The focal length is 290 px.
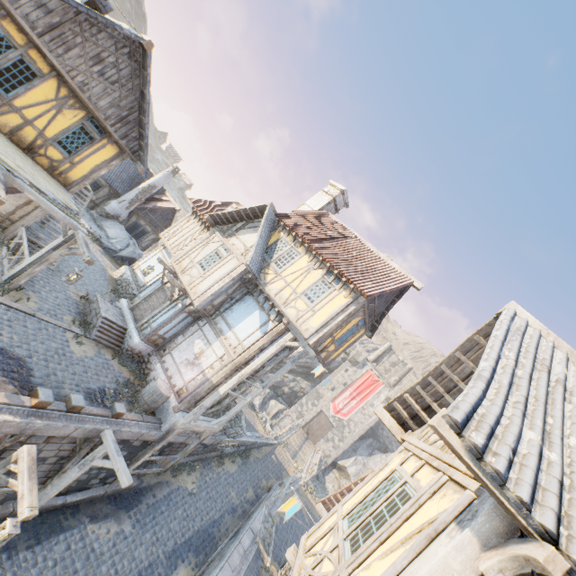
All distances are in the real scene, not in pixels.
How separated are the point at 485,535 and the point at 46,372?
11.0m

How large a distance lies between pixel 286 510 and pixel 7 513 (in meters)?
8.38

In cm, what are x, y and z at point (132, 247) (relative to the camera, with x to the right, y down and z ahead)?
(-1242, -327, 2303)

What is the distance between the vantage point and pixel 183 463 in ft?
50.1

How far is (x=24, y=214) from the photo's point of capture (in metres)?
11.6

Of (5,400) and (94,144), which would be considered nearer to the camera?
(5,400)

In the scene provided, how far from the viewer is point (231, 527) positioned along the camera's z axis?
15.0m

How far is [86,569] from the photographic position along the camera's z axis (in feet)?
30.1

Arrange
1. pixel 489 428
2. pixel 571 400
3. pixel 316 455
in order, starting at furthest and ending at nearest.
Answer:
pixel 316 455 > pixel 571 400 > pixel 489 428

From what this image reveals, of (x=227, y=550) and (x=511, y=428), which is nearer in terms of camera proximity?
(x=511, y=428)

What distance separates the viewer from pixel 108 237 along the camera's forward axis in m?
21.8

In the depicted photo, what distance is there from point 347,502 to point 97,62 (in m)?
15.0

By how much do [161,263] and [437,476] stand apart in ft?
44.6

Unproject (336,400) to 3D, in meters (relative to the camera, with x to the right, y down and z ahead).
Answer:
(7.22, 16.80, 43.19)

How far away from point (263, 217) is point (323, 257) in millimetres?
4602

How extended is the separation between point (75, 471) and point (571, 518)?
1147 cm

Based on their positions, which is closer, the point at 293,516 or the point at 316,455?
the point at 293,516

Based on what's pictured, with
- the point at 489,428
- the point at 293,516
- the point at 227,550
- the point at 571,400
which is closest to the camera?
the point at 489,428

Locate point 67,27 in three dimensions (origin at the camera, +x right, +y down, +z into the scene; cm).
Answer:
(-687, -811, 896)

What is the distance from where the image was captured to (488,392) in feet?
10.9

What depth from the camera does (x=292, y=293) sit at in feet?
42.6

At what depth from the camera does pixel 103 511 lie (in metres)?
10.8

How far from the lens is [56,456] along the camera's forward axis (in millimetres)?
8711
